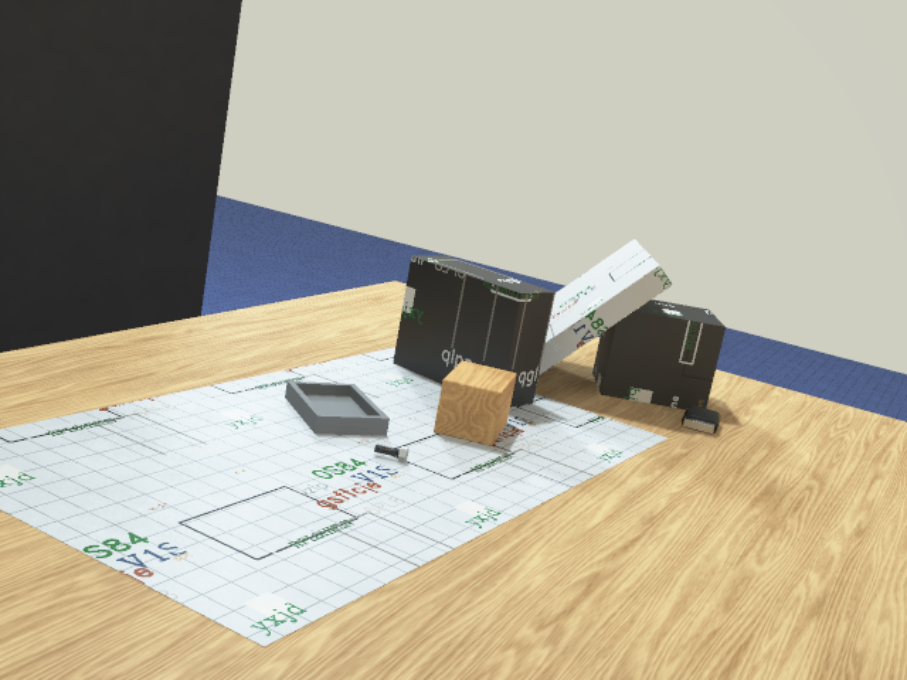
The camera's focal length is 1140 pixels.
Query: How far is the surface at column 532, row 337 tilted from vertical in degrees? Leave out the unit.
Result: 0
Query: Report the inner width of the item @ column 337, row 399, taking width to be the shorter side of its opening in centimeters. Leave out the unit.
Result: 4.4
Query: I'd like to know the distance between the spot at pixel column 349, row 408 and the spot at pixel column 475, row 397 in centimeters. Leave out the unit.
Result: 9.3
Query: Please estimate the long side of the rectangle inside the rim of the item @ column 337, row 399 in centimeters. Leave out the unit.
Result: 6.7
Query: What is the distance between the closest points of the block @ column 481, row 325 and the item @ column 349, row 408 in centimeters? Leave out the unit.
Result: 11.1
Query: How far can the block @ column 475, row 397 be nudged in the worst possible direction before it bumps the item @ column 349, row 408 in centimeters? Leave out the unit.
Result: 4.0
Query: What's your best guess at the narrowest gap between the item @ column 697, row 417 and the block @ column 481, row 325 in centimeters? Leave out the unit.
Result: 12.8
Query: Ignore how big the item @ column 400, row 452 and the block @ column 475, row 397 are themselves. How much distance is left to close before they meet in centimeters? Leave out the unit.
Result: 6.8
